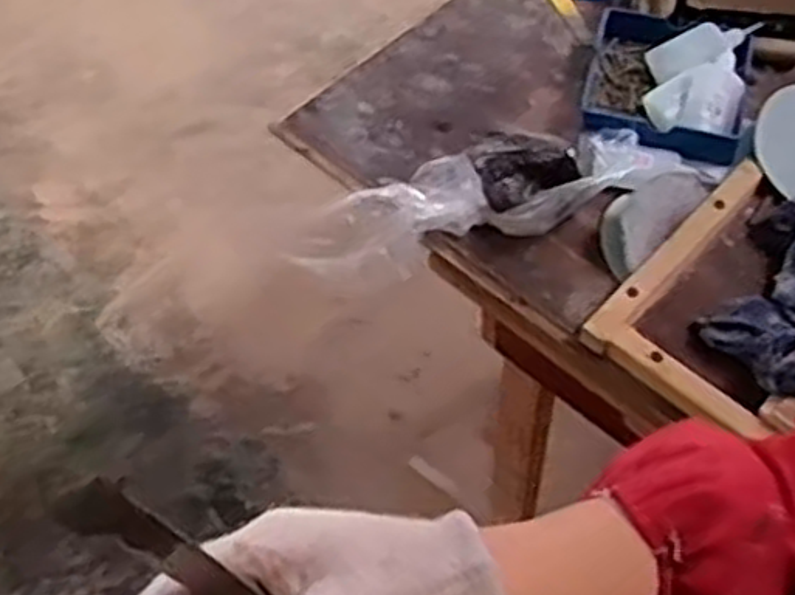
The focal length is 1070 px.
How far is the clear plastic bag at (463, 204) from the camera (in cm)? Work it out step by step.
Edges: (316, 218), (706, 192)
Physical size ~ 33.2 cm
Apparent size = sqrt((706 - 316)**2 + (218 - 192)**2) = 391 px
Depth = focal length * physical size / apparent size = 1070 * 33.2 / 391 = 90.9 cm
